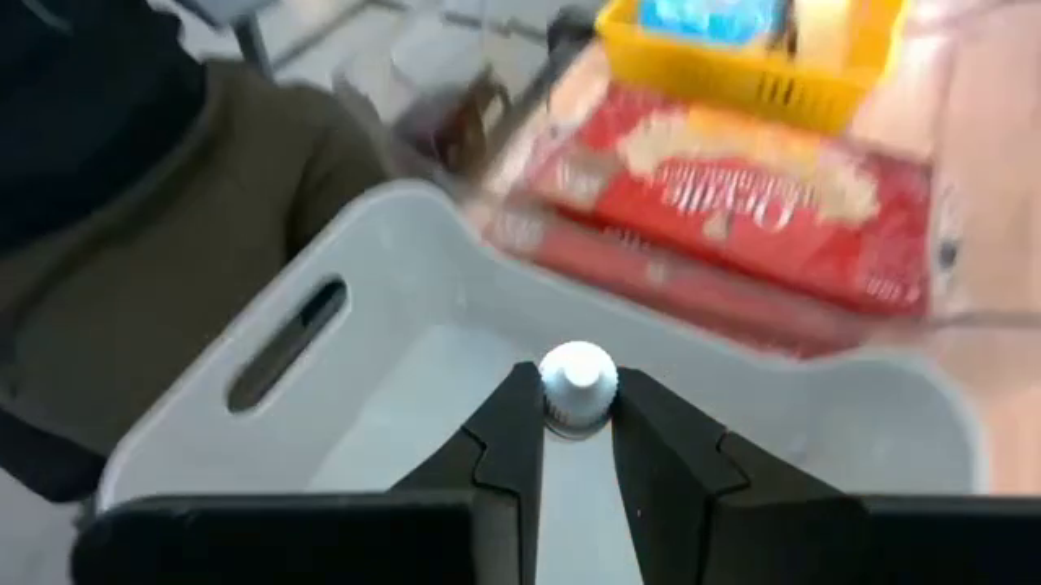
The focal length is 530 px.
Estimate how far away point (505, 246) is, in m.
0.229
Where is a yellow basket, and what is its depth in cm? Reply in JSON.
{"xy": [797, 95], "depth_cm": 26.7}
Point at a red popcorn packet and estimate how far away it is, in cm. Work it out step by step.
Pixel: (771, 200)
Opposite edges: (568, 140), (929, 250)
Apparent size = sqrt((929 - 568)**2 + (250 - 140)**2) = 377 px
Actual size ~ 15.7 cm
Depth = focal length * actual size / apparent size = 530 * 15.7 / 377 = 22.1 cm
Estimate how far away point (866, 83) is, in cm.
24.6
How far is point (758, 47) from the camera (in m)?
0.270
